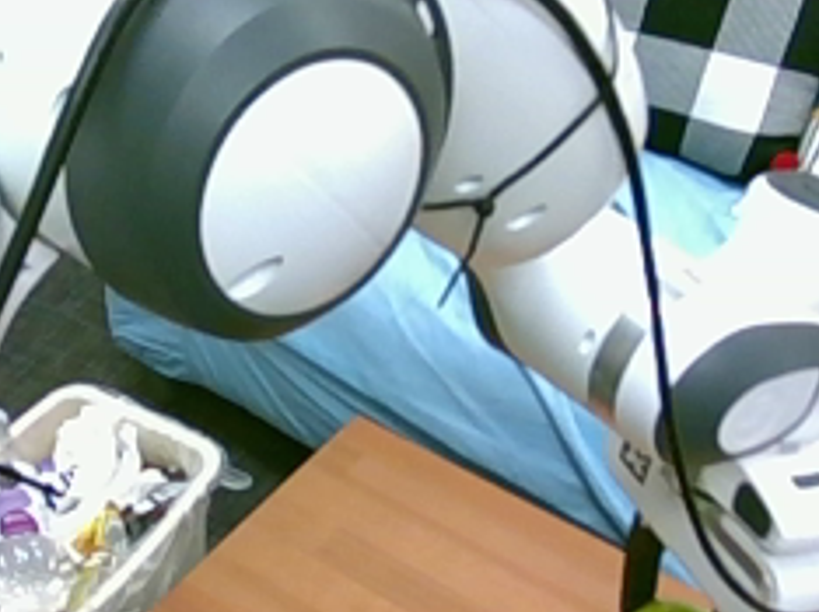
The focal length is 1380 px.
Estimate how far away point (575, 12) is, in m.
0.445
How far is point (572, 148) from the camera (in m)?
0.469
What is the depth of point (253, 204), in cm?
34.1
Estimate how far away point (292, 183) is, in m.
0.341
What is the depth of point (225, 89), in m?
0.330
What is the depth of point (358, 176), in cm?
34.9
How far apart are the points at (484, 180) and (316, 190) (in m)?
0.144
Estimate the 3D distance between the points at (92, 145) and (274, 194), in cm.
4.8
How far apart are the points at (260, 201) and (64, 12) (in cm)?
7.7
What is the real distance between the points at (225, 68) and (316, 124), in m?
0.026
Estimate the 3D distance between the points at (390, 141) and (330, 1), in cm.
3.7
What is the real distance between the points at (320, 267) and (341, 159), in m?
0.030
